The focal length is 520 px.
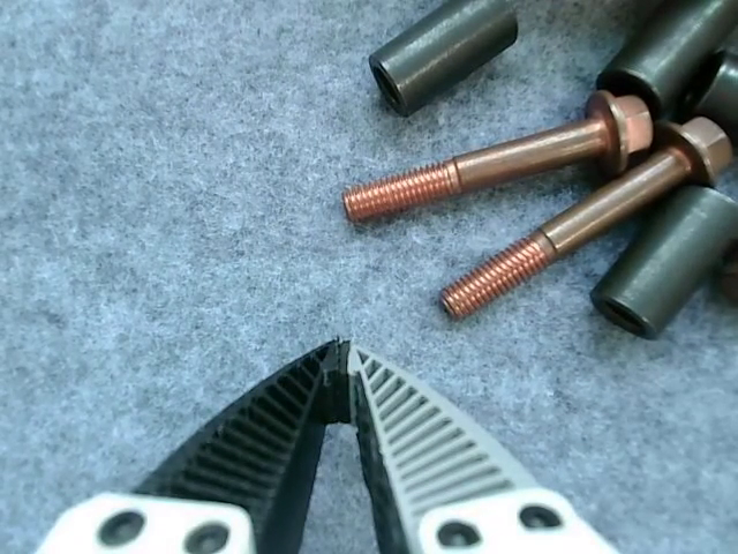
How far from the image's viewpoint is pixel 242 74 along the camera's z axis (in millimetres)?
138

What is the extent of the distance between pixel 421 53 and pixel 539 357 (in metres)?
0.079

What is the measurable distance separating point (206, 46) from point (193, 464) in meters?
0.107

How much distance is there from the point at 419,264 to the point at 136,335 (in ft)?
0.246

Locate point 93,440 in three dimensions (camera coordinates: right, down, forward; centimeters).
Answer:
(-7.0, 4.2, 13.3)

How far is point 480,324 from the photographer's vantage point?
131mm

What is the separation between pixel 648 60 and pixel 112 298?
14.3cm

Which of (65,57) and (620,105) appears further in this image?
(65,57)

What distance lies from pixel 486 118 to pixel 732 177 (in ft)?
0.207

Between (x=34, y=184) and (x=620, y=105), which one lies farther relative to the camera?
(x=34, y=184)

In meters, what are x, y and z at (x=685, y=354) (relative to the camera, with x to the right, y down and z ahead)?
(0.078, 0.019, 0.128)

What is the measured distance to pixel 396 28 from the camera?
0.137 m

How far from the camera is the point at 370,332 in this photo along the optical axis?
13.2cm

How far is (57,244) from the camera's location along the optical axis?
5.43 inches

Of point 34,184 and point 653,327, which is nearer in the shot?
point 653,327

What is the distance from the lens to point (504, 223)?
13.2 centimetres

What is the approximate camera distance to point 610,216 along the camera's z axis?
0.400 feet

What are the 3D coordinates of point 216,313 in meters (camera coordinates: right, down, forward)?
(-0.039, 0.009, 0.134)

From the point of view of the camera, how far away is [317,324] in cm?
13.3

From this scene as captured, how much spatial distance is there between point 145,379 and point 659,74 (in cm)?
14.4

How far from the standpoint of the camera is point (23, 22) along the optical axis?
143 millimetres
